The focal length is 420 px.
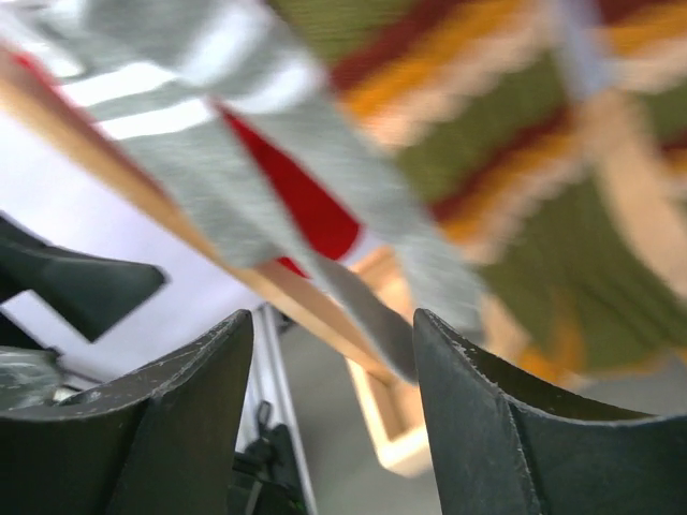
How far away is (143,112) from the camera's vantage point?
0.180m

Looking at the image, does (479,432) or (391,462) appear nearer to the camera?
(479,432)

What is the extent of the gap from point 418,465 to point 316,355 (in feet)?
0.699

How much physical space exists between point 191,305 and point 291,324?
15.4cm

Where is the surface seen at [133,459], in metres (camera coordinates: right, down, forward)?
(-0.031, 0.029, 0.062)

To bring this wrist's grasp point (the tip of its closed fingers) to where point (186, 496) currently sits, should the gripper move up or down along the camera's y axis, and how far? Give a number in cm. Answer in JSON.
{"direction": "down", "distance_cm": 2.6}

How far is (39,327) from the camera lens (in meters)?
0.578

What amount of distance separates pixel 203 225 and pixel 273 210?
0.055m

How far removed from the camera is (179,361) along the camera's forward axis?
9.6 cm

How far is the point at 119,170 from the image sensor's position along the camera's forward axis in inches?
9.41

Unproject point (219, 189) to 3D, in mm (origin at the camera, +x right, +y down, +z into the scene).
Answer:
(-62, -36, 210)

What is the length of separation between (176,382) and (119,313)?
0.643 ft

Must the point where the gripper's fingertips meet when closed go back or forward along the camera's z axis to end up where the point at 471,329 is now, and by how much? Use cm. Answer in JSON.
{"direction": "forward", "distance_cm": 3.3}

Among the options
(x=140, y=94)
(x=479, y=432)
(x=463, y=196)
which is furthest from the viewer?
(x=140, y=94)

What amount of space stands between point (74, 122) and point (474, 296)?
0.222 m

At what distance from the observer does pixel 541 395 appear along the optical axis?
0.251 feet

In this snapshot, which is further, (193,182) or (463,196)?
(193,182)

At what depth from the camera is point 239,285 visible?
63.3 cm

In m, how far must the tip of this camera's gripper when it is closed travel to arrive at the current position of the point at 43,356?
0.112

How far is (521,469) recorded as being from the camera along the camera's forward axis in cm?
6.3

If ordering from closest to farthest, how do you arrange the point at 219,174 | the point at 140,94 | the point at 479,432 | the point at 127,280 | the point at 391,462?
the point at 479,432 → the point at 140,94 → the point at 219,174 → the point at 127,280 → the point at 391,462

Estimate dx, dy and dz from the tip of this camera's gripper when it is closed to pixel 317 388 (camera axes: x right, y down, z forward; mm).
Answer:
(-29, 139, 373)

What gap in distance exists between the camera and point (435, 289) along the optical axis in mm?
182

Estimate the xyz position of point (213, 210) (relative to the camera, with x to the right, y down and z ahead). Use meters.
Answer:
(-0.071, -0.028, 0.230)

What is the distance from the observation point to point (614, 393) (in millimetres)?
340

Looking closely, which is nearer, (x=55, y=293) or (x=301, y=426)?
(x=55, y=293)
